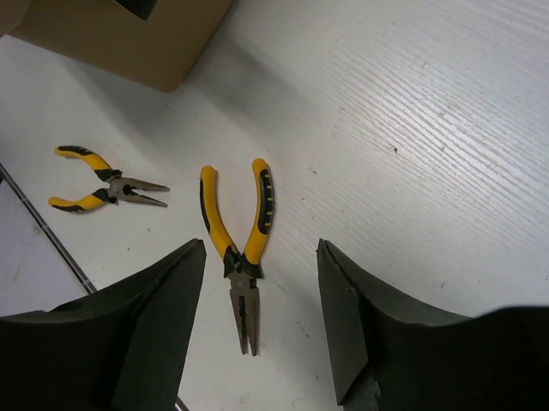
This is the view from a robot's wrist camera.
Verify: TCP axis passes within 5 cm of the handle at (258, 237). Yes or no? no
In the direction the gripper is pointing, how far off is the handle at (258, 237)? 7.2 cm
